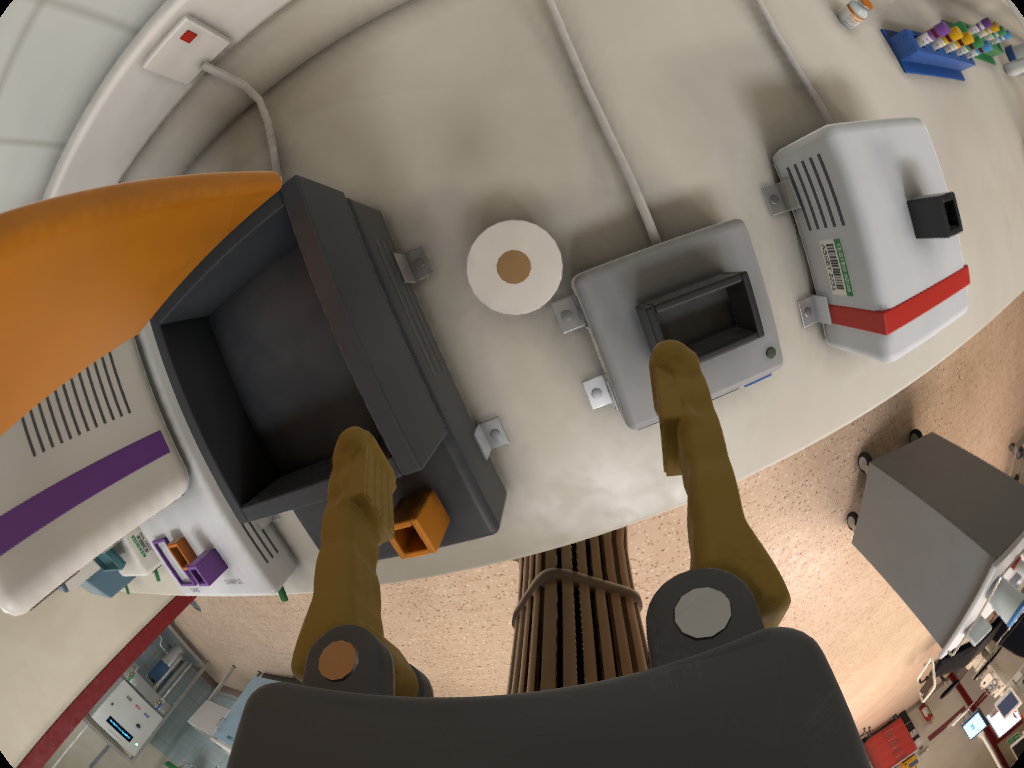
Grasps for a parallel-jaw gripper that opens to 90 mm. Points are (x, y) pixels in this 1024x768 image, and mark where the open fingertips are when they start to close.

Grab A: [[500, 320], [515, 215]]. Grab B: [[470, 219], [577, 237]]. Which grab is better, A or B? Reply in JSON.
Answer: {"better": "A", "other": "slips"}

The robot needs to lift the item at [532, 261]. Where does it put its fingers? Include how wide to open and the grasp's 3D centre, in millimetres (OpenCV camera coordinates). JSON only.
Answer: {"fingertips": [[489, 317], [545, 220]], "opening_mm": 90, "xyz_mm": [4, -91, 292]}

